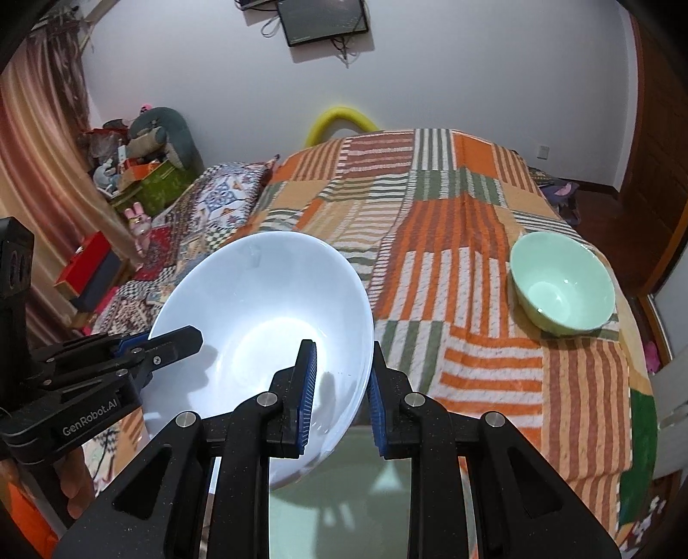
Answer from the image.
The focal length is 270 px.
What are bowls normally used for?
Holding food
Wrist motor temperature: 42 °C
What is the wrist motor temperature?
42 °C
whats closer to the camera pixel (311,281) or pixel (457,437)
Pixel (457,437).
How much extra depth does pixel (441,195) have over the pale green bowl at (560,286), in centimeters? Round it. Write numbers in words.
Twenty-one centimetres.
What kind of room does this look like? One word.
Bedroom
Tell me the distance from the viewpoint to the large white bowl at (262,327). In centimeters, please. Round it. Write numbers in words.
Seventeen centimetres.
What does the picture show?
A black gripper holds a white bowl above a patchwork-covered surface, with a pale green bowl off to the right.
